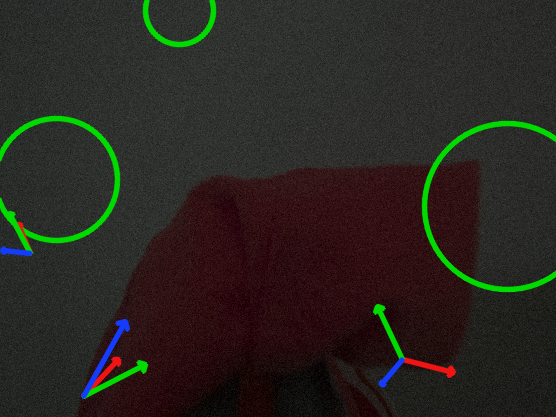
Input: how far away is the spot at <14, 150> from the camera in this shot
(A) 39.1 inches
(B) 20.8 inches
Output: (B)
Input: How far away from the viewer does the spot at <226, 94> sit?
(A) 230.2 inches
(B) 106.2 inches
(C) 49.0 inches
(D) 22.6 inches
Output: (D)
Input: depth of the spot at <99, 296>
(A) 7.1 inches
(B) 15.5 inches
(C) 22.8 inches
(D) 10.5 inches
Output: (C)
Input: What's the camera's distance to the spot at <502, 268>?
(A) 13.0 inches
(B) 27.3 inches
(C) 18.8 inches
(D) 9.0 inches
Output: (B)
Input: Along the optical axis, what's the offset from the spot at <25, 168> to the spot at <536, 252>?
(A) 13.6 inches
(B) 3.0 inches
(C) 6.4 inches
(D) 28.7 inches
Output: (C)
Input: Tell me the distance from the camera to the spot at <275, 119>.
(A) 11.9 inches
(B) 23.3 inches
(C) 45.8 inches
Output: (B)
